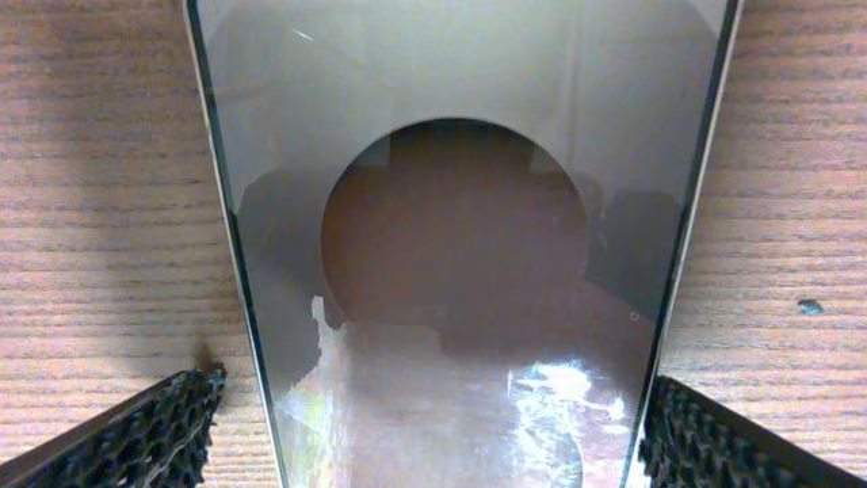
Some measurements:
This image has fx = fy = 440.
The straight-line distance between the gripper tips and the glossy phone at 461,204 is 4.5 cm.
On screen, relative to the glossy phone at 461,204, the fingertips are lower.
